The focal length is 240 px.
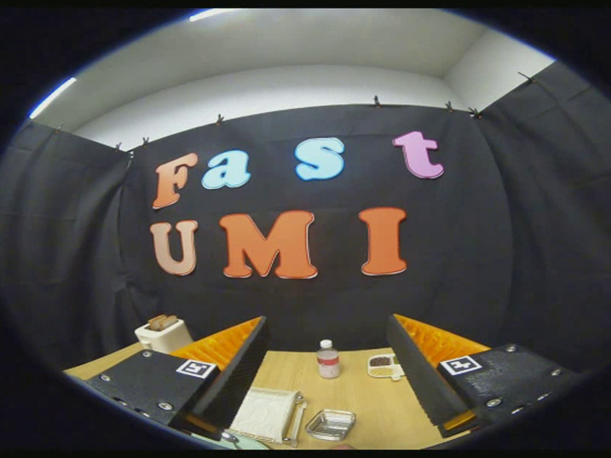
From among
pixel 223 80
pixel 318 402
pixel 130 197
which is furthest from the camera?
pixel 223 80

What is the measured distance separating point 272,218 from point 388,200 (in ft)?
1.422

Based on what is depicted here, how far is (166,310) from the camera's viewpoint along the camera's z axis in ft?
2.959

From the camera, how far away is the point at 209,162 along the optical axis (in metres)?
0.944

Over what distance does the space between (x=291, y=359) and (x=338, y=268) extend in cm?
43.9

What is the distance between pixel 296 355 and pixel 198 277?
21.03 inches

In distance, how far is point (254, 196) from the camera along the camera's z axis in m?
0.891

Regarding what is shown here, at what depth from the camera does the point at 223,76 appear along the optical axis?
4.771 feet

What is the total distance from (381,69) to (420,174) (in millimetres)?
1394

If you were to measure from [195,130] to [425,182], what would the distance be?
108.5cm

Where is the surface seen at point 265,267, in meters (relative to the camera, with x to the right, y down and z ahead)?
(-0.146, 0.162, 0.843)

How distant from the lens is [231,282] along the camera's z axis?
86.4cm

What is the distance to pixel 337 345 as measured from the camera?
77.8 centimetres

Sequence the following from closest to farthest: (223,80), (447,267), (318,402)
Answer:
1. (318,402)
2. (447,267)
3. (223,80)

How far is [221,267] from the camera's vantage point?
87.8 centimetres

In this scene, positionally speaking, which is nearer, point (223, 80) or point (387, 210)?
point (387, 210)

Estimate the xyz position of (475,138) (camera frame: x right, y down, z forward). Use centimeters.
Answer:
(75.2, -48.2, 78.6)

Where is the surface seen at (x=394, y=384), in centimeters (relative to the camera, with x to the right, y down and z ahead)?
(26.5, 54.6, 53.3)

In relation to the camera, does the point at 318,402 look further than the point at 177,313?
No

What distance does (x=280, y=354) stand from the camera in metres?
0.800

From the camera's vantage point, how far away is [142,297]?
0.917 m

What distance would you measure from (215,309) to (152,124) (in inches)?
66.08
